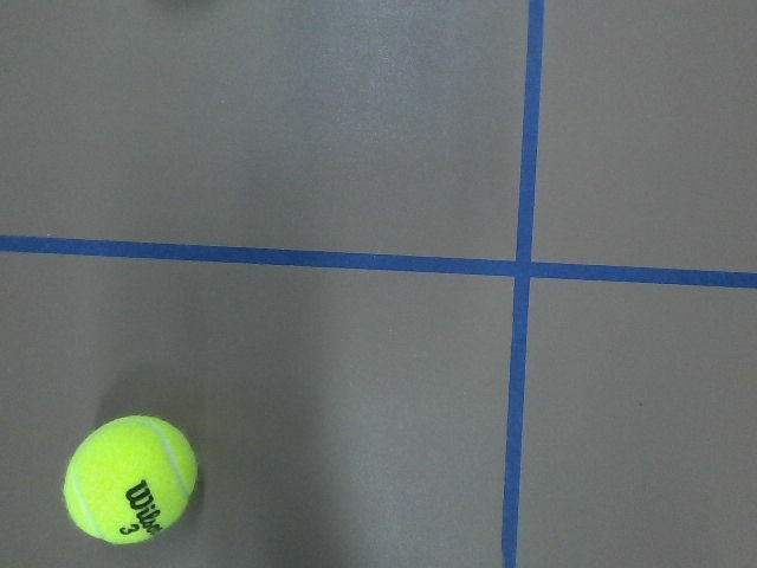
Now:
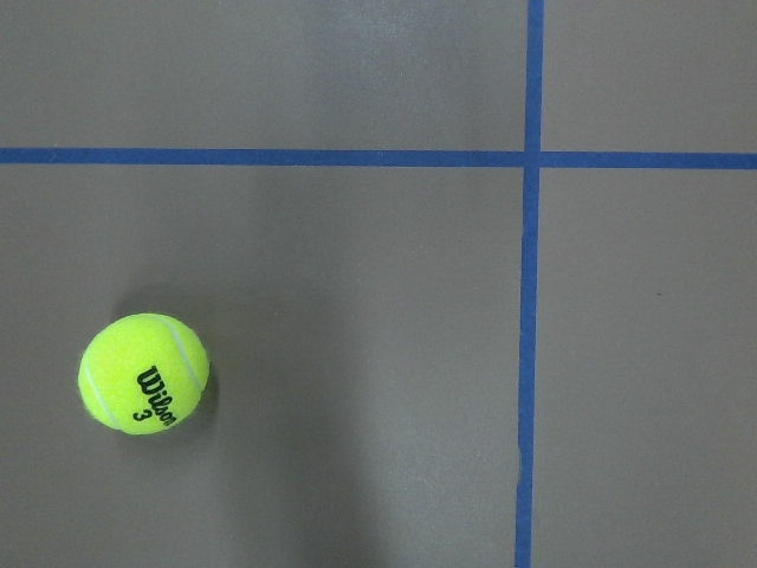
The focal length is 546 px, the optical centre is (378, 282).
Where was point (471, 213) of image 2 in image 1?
[462, 319]
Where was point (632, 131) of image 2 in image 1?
[619, 246]
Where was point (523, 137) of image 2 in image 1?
[514, 248]
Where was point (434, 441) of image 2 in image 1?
[419, 544]
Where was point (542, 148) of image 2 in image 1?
[533, 259]
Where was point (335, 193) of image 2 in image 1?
[329, 294]
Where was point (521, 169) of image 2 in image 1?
[512, 278]
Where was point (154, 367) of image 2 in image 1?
[143, 481]
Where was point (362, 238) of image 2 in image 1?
[354, 340]
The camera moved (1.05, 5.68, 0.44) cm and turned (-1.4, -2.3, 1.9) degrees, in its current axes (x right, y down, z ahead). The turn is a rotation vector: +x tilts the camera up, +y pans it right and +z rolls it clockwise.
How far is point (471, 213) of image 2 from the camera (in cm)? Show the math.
Same point in image 1: (462, 319)
Lens distortion: small
Without the rotation = (462, 319) rotated by (1.4, 2.3, -1.9) degrees = (485, 303)
Disparity in y = 303 - 213 = 90 px
Pixels from centre = 303 - 282 = 21 px
Depth = (focal length · move down - pixels from centre · move ahead) / disparity = (546 · 5.68 - 21 · 0.44) / 90 = (3101.28 - 9.24) / 90 = 3092.04 / 90 = 34.4 cm
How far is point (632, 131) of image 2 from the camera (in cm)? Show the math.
Same point in image 1: (619, 246)
Lens distortion: small
Without the rotation = (619, 246) rotated by (1.4, 2.3, -1.9) degrees = (645, 223)
Disparity in y = 223 - 131 = 92 px
Pixels from centre = 223 - 282 = -59 px
Depth = (focal length · move down - pixels from centre · move ahead) / disparity = (546 · 5.68 - (-59) · 0.44) / 92 = (3101.28 - (-25.96)) / 92 = 3127.24 / 92 = 34.0 cm
